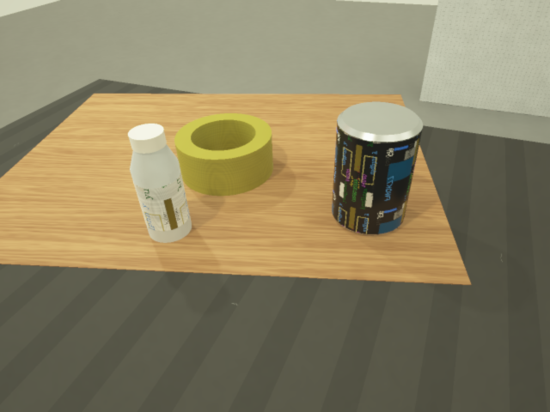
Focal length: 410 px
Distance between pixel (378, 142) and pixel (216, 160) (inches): 7
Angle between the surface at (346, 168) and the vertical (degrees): 0
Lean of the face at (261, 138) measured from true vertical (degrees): 90
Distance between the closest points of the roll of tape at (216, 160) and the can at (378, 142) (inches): 4
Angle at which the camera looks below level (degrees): 38
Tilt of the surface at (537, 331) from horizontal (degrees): 0
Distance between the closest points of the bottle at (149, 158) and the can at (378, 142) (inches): 6
